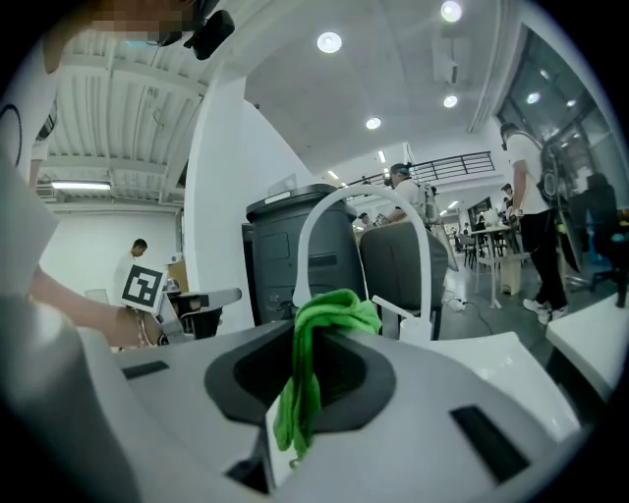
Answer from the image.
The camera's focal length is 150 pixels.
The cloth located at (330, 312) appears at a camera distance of 92 millimetres.
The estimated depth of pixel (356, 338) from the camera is 74 millimetres.
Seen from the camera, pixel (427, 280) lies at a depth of 190 millimetres.
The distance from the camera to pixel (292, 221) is 653 millimetres.
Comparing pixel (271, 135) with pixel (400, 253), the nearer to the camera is pixel (400, 253).
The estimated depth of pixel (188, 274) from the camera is 605 millimetres.
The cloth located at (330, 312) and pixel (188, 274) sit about 790 millimetres from each other.
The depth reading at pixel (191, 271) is 568 millimetres.
